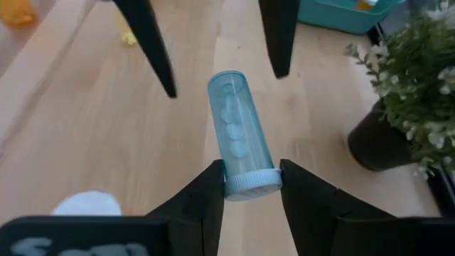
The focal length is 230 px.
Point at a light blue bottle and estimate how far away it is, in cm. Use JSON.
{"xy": [252, 175], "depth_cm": 9.2}
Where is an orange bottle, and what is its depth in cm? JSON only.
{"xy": [18, 15], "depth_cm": 28.4}
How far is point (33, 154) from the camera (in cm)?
22.2
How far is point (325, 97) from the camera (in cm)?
34.4
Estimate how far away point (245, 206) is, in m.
0.24
